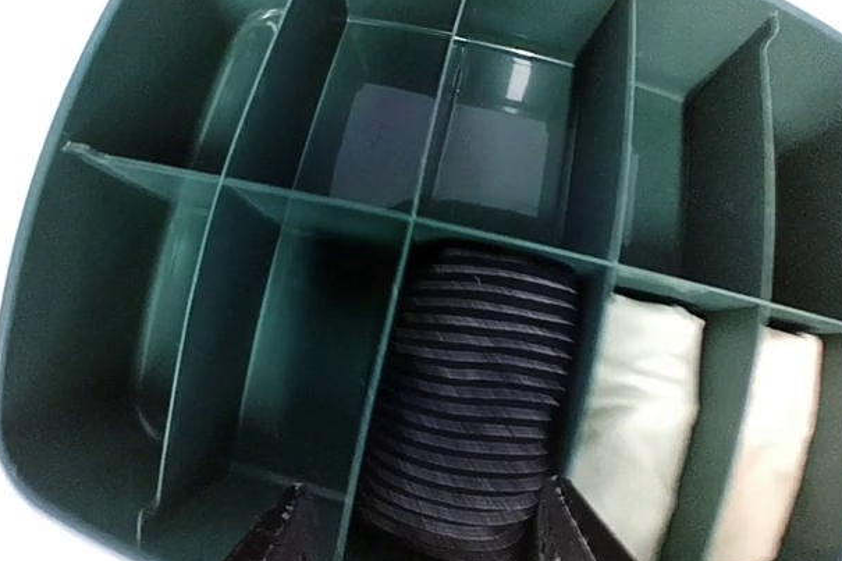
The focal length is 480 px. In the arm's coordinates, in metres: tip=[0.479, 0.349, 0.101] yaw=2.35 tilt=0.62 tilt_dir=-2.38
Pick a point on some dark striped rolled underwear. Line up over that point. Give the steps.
Dark striped rolled underwear: pixel (480, 404)
Going straight down, the gripper lands at: (425, 471)
Gap right in the picture ≈ 0.016 m
Gap up in the picture ≈ 0.019 m
Picture right, in the arm's axes = (cos(yaw), sin(yaw)) = (cos(2.35), sin(2.35)) = (-0.703, 0.711)
Picture up, in the arm's axes = (-sin(yaw), cos(yaw)) = (-0.711, -0.703)
Move = gap right × picture right + gap up × picture up = 0.016 × (-0.703, 0.711) + 0.019 × (-0.711, -0.703) = (-0.025, -0.002) m
New position = tip + move = (0.479, 0.349) + (-0.025, -0.002) = (0.454, 0.347) m
Distance to move = √((-0.025)² + (-0.002)²) = 0.025 m
Lined up already (within 0.02 m)? 0.025 ≥ 0.02, so no
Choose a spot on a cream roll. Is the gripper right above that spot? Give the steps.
Cream roll: pixel (642, 397)
Going straight down, the gripper lands at: (425, 471)
Gap right in the picture ≈ 0.075 m
Gap up in the picture ≈ 0.015 m
Picture right, in the arm's axes = (cos(yaw), sin(yaw)) = (cos(2.35), sin(2.35)) = (-0.703, 0.711)
Picture up, in the arm's axes = (-sin(yaw), cos(yaw)) = (-0.711, -0.703)
Move = gap right × picture right + gap up × picture up = 0.075 × (-0.703, 0.711) + 0.015 × (-0.711, -0.703) = (-0.063, 0.043) m
New position = tip + move = (0.479, 0.349) + (-0.063, 0.043) = (0.416, 0.392) m
Distance to move = √((-0.063)² + 0.043²) = 0.076 m
Lined up (within 0.02 m)? 0.076 ≥ 0.02, so no
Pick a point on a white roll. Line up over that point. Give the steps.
White roll: pixel (774, 446)
Going straight down, the gripper lands at: (425, 471)
Gap right in the picture ≈ 0.129 m
Gap up in the picture ≈ -0.011 m (measured in the arm's xy plane; from this camera angle, the point appears above the landing spot)
Picture right, in the arm's axes = (cos(yaw), sin(yaw)) = (cos(2.35), sin(2.35)) = (-0.703, 0.711)
Picture up, in the arm's axes = (-sin(yaw), cos(yaw)) = (-0.711, -0.703)
Move = gap right × picture right + gap up × picture up = 0.129 × (-0.703, 0.711) + (-0.011) × (-0.711, -0.703) = (-0.083, 0.099) m
New position = tip + move = (0.479, 0.349) + (-0.083, 0.099) = (0.396, 0.448) m
Distance to move = √((-0.083)² + 0.099²) = 0.129 m
Lined up already (within 0.02 m)? 0.129 ≥ 0.02, so no
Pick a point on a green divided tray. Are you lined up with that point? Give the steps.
Green divided tray: pixel (75, 390)
Going straight down, the gripper lands at: (425, 471)
Gap right in the picture ≈ -0.134 m
Gap up in the picture ≈ 0.015 m
Picture right, in the arm's axes = (cos(yaw), sin(yaw)) = (cos(2.35), sin(2.35)) = (-0.703, 0.711)
Picture up, in the arm's axes = (-sin(yaw), cos(yaw)) = (-0.711, -0.703)
Move = gap right × picture right + gap up × picture up = -0.134 × (-0.703, 0.711) + 0.015 × (-0.711, -0.703) = (0.084, -0.106) m
New position = tip + move = (0.479, 0.349) + (0.084, -0.106) = (0.563, 0.243) m
Distance to move = √(0.084² + (-0.106)²) = 0.135 m
Lined up (within 0.02 m)? 0.135 ≥ 0.02, so no
